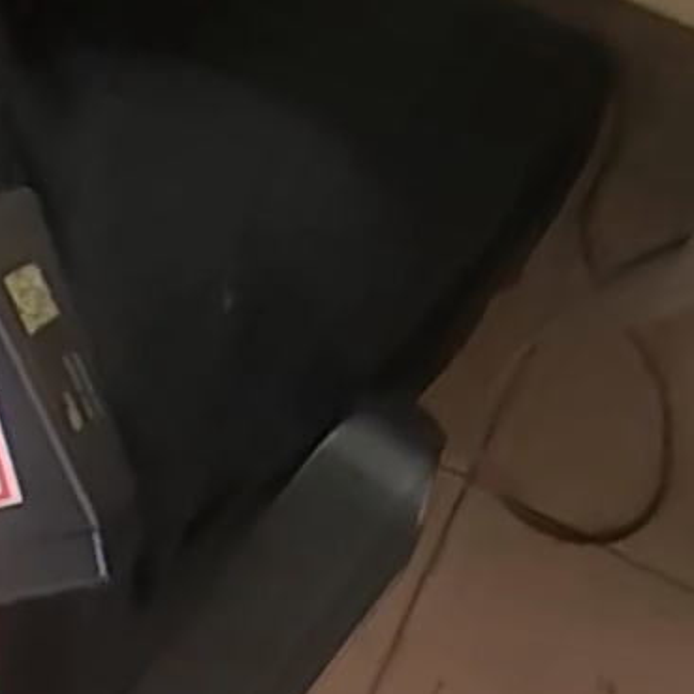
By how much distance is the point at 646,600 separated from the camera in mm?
976

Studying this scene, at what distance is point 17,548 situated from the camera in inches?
8.00

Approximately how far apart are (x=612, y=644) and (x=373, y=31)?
0.684 meters

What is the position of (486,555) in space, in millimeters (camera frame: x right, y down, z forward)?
(107, 163, 971)

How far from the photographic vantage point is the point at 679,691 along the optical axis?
95.7 centimetres

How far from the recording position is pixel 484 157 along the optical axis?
457 mm

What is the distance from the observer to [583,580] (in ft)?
3.197

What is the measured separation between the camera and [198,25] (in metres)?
0.421

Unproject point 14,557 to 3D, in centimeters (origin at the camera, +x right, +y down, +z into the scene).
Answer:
(-5.8, 3.7, 20.4)

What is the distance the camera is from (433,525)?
974 millimetres

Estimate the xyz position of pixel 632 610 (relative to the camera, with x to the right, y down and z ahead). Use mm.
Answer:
(218, 203, 974)

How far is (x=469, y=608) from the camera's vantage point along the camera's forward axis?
0.960 metres

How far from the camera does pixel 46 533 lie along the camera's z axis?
20.3 cm

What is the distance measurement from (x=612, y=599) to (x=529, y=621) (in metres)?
0.067
